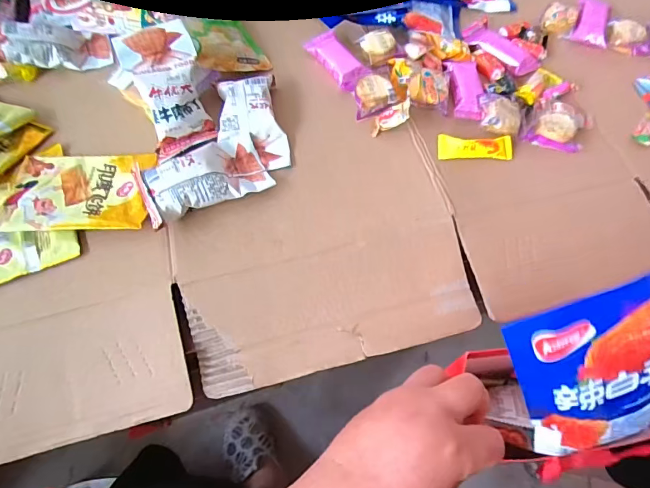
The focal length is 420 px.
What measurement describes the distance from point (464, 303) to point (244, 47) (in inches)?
15.63

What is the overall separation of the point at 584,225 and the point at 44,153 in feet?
1.948

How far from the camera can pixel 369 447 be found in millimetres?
262

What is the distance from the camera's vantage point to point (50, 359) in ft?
1.256

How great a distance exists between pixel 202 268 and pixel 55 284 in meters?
0.145

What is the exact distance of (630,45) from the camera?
53.6cm

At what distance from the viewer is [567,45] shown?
0.549 meters

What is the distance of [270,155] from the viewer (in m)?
0.460

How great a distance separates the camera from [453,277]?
0.413 meters

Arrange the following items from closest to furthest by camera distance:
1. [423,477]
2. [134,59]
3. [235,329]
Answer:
[423,477] < [235,329] < [134,59]

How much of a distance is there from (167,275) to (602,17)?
0.632 metres

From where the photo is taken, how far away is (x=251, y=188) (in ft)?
1.399

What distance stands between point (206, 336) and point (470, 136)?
0.355 m

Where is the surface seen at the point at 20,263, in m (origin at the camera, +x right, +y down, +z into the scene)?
(-0.300, 0.019, 0.409)

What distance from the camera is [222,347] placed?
0.394m

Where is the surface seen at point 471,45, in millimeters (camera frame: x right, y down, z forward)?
(191, -257, 540)

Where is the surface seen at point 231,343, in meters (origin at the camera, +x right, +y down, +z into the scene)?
(-0.089, 0.094, 0.395)

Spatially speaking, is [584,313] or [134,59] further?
[134,59]

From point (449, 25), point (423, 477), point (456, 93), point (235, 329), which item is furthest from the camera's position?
point (449, 25)

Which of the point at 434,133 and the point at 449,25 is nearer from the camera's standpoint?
the point at 434,133

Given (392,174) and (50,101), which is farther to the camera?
(50,101)

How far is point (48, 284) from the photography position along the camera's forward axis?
0.407 metres

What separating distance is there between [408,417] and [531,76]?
46.1 cm
